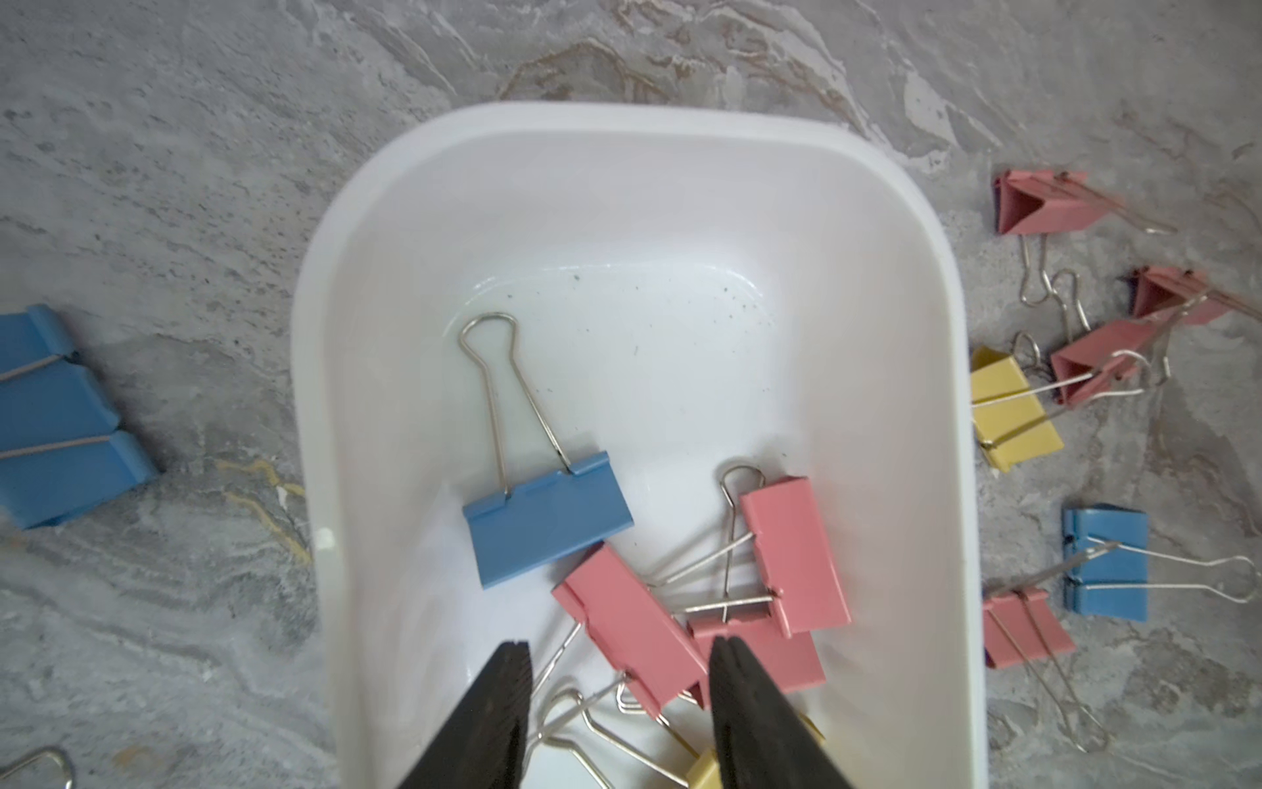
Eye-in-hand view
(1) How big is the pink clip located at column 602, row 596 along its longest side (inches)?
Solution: ~2.0 inches
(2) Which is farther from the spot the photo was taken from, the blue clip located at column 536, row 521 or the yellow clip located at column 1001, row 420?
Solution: the yellow clip
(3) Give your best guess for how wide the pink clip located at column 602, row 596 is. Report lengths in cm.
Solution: ~2.5 centimeters
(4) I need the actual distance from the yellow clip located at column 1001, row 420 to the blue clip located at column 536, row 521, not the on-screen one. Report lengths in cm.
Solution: ~20.0 centimeters
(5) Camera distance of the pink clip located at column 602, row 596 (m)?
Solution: ~0.144 meters
